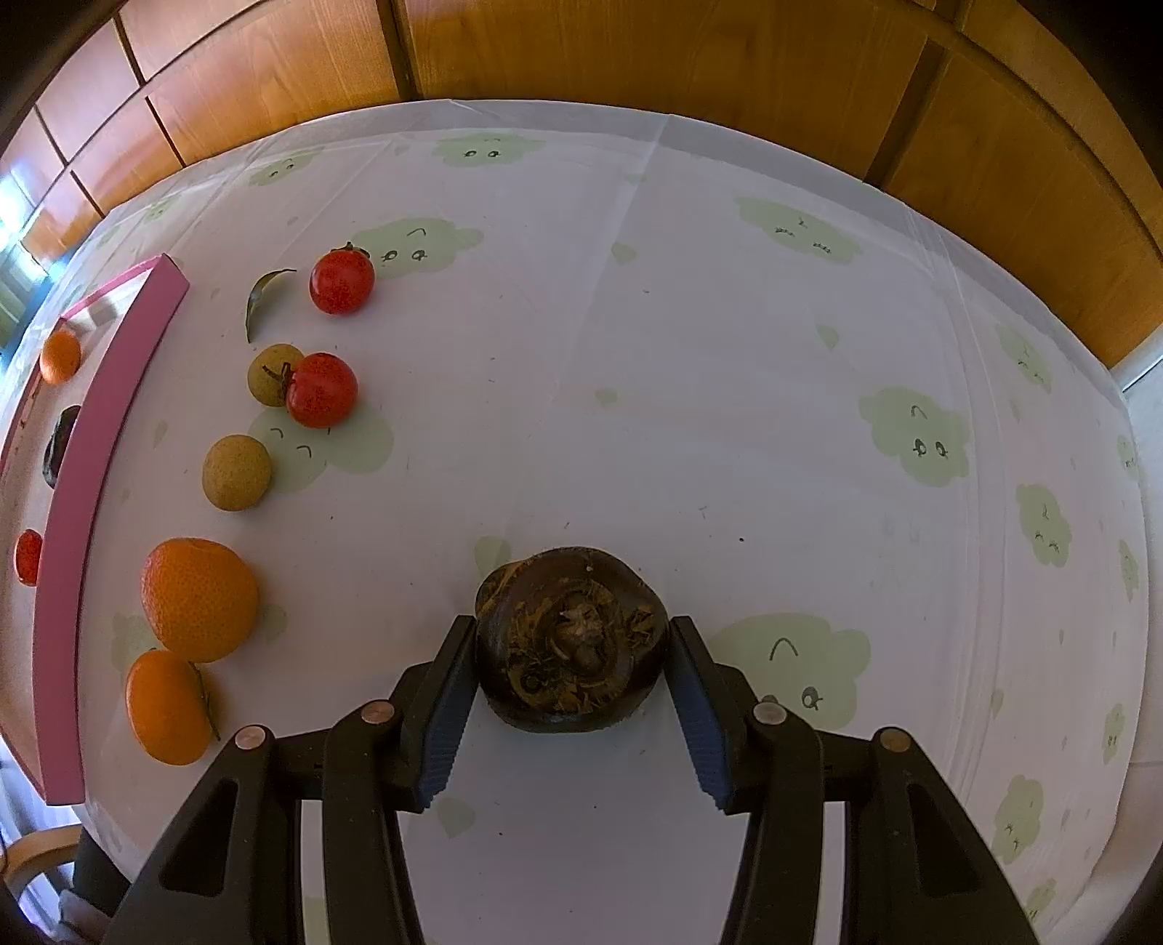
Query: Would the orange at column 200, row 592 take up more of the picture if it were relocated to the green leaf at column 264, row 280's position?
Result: no
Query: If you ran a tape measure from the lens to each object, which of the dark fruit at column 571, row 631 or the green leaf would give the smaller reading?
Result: the dark fruit
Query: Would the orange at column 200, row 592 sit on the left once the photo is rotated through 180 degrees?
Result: no
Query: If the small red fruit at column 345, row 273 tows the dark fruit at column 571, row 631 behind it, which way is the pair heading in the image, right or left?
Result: left
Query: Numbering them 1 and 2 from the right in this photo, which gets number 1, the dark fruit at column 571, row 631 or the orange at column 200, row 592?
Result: the dark fruit
